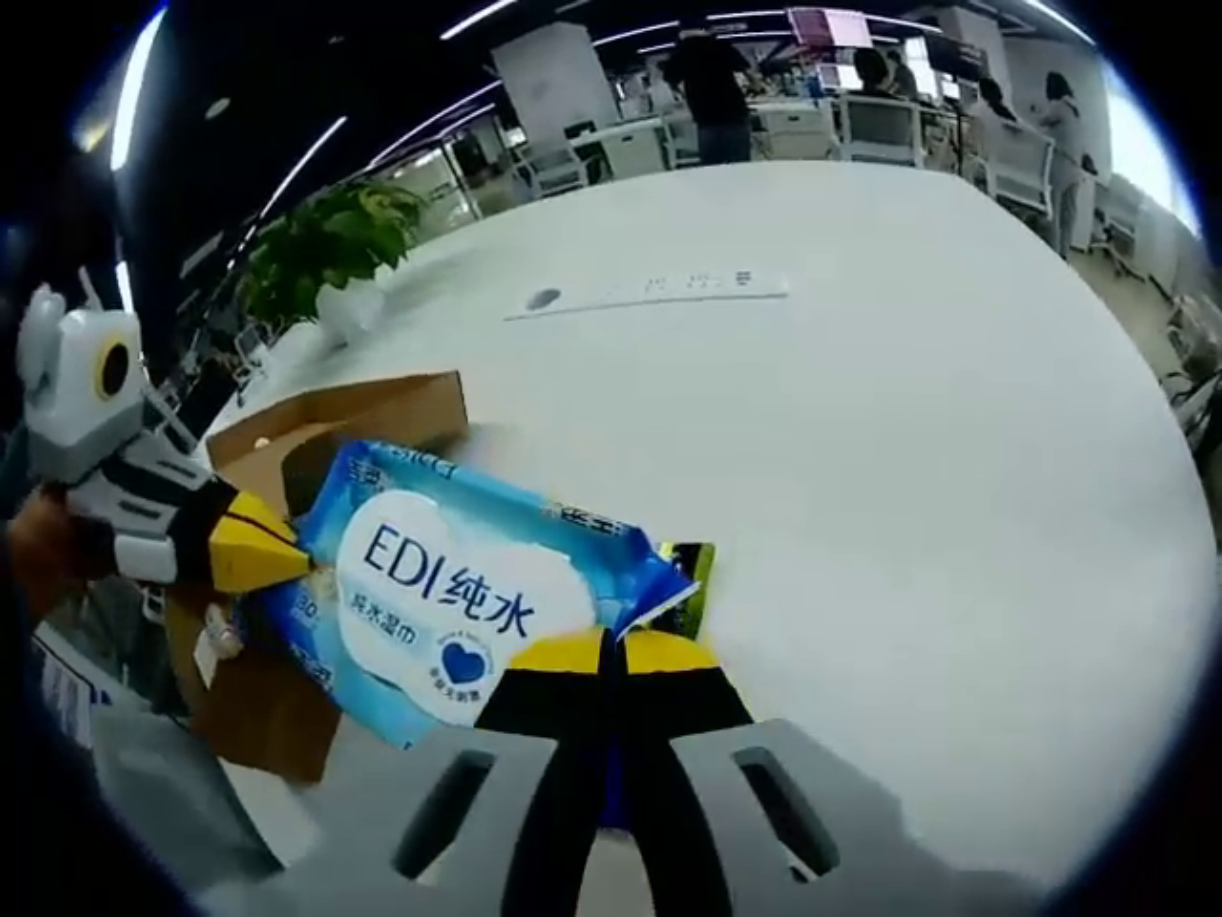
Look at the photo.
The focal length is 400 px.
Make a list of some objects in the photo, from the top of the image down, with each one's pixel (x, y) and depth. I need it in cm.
- white office chair: [680, 132], 214.2 cm
- white office chair: [636, 153], 228.7 cm
- white office chair: [554, 169], 259.8 cm
- green potted plant: [321, 260], 46.8 cm
- green black packet: [695, 560], 16.9 cm

